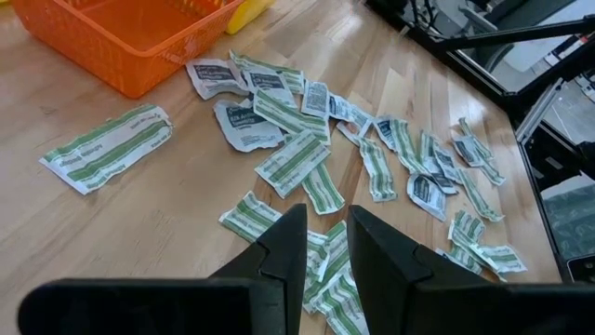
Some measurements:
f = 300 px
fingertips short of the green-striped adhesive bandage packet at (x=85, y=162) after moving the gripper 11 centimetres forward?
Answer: No.
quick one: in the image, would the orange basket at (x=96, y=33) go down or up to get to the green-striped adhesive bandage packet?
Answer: down
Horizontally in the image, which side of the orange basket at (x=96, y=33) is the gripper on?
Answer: right
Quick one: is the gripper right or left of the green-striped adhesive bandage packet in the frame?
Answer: right
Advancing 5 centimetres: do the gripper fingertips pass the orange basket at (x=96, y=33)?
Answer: No.
